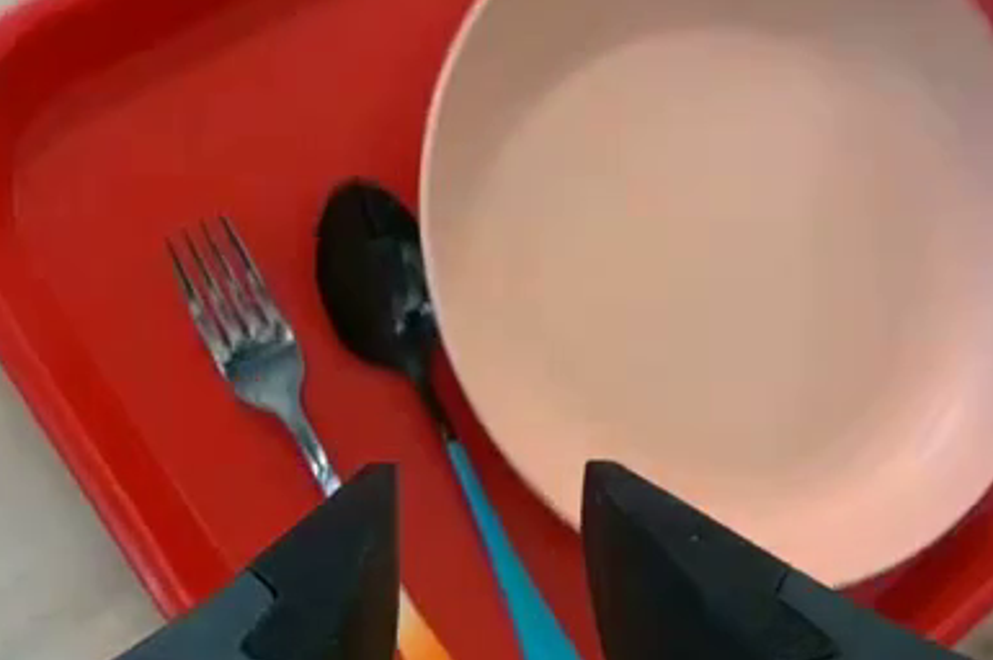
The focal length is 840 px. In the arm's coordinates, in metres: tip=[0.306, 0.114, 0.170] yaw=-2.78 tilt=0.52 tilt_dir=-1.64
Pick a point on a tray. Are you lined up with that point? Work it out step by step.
Tray: pixel (205, 81)
Going straight down, the gripper lands at: (336, 476)
Gap right in the image: about -0.046 m
Gap up in the image: about 0.132 m
Image right, in the arm's axes = (cos(yaw), sin(yaw)) = (cos(-2.78), sin(-2.78)) = (-0.935, -0.354)
Image up, in the arm's axes = (-sin(yaw), cos(yaw)) = (0.354, -0.935)
Move = gap right * image right + gap up * image up = -0.046 * (-0.935, -0.354) + 0.132 * (0.354, -0.935) = (0.090, -0.107) m
Goal = tip + move = (0.306, 0.114) + (0.090, -0.107) = (0.396, 0.007) m
Length of the move = sqrt(0.090^2 + (-0.107)^2) = 0.140 m
Lined up (within 0.02 m)? 0.140 >= 0.02, so no
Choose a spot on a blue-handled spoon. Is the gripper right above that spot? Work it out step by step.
Blue-handled spoon: pixel (372, 274)
Going straight down, the gripper lands at: (336, 476)
Gap right in the image: about 0.009 m
Gap up in the image: about 0.067 m
Image right, in the arm's axes = (cos(yaw), sin(yaw)) = (cos(-2.78), sin(-2.78)) = (-0.935, -0.354)
Image up, in the arm's axes = (-sin(yaw), cos(yaw)) = (0.354, -0.935)
Move = gap right * image right + gap up * image up = 0.009 * (-0.935, -0.354) + 0.067 * (0.354, -0.935) = (0.015, -0.066) m
Goal = tip + move = (0.306, 0.114) + (0.015, -0.066) = (0.321, 0.048) m
Length of the move = sqrt(0.015^2 + (-0.066)^2) = 0.068 m
Lined up (within 0.02 m)? 0.068 >= 0.02, so no
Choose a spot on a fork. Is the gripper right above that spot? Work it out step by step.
Fork: pixel (246, 333)
Going straight down, the gripper lands at: (336, 476)
Gap right in the image: about -0.030 m
Gap up in the image: about 0.047 m
Image right, in the arm's axes = (cos(yaw), sin(yaw)) = (cos(-2.78), sin(-2.78)) = (-0.935, -0.354)
Image up, in the arm's axes = (-sin(yaw), cos(yaw)) = (0.354, -0.935)
Move = gap right * image right + gap up * image up = -0.030 * (-0.935, -0.354) + 0.047 * (0.354, -0.935) = (0.045, -0.033) m
Goal = tip + move = (0.306, 0.114) + (0.045, -0.033) = (0.351, 0.081) m
Length of the move = sqrt(0.045^2 + (-0.033)^2) = 0.056 m
Lined up (within 0.02 m)? 0.056 >= 0.02, so no
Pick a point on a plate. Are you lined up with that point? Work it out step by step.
Plate: pixel (744, 217)
Going straight down, the gripper lands at: (336, 476)
Gap right in the image: about 0.153 m
Gap up in the image: about 0.096 m
Image right, in the arm's axes = (cos(yaw), sin(yaw)) = (cos(-2.78), sin(-2.78)) = (-0.935, -0.354)
Image up, in the arm's axes = (-sin(yaw), cos(yaw)) = (0.354, -0.935)
Move = gap right * image right + gap up * image up = 0.153 * (-0.935, -0.354) + 0.096 * (0.354, -0.935) = (-0.109, -0.144) m
Goal = tip + move = (0.306, 0.114) + (-0.109, -0.144) = (0.197, -0.030) m
Length of the move = sqrt((-0.109)^2 + (-0.144)^2) = 0.181 m
Lined up (within 0.02 m)? 0.181 >= 0.02, so no
